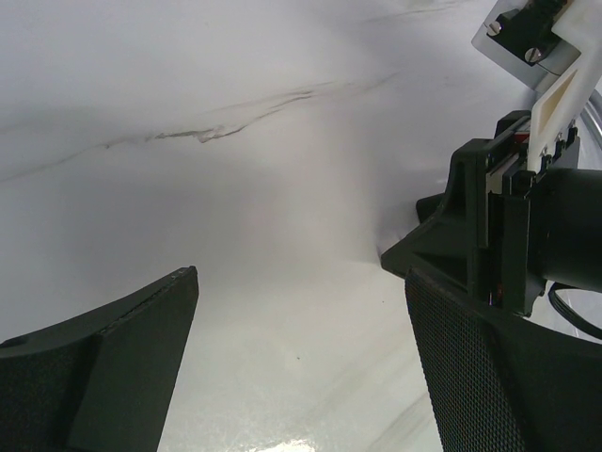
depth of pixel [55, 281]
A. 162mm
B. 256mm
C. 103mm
A. 162mm
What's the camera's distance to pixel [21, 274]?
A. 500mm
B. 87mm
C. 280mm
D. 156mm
D. 156mm
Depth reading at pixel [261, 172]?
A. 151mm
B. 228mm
B. 228mm
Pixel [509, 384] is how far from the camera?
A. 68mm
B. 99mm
A. 68mm
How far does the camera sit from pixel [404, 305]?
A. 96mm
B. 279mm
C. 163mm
B. 279mm
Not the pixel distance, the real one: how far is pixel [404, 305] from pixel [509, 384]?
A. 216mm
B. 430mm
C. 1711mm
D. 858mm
A. 216mm
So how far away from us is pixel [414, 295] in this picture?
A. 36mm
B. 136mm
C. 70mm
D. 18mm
B. 136mm
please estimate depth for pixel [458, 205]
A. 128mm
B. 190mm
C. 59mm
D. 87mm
B. 190mm
